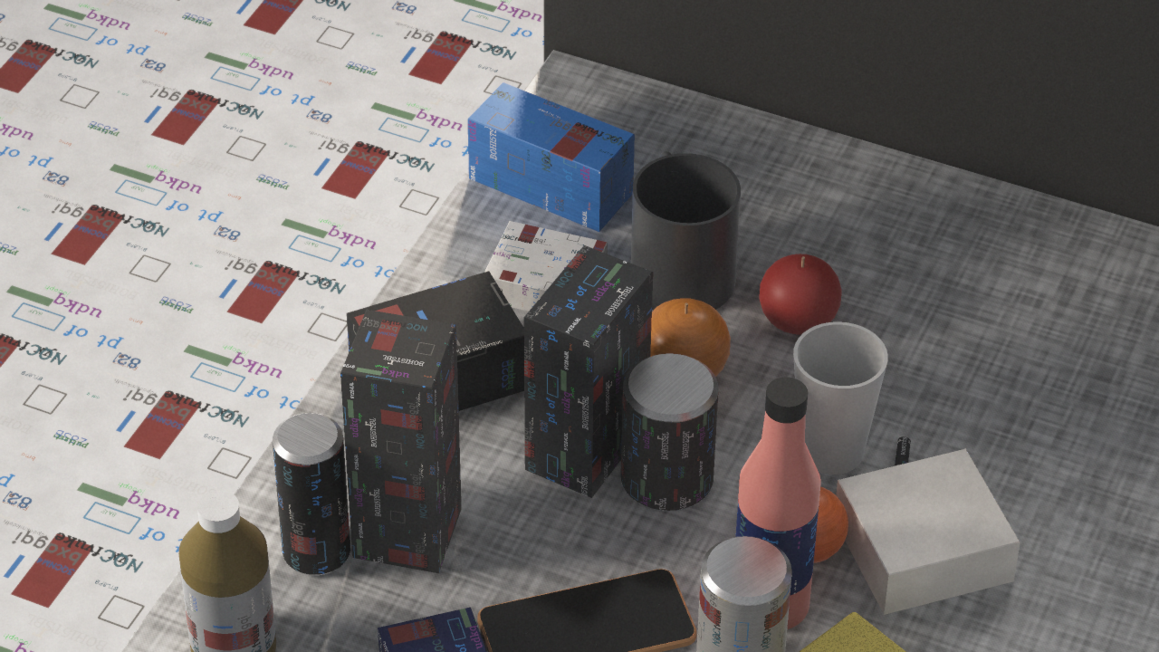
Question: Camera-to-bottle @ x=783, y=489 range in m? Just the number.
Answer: 2.25

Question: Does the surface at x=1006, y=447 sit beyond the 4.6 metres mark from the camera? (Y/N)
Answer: N

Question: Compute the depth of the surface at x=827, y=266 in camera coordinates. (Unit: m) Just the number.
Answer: 2.56

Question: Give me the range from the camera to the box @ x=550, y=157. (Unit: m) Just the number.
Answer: 2.64

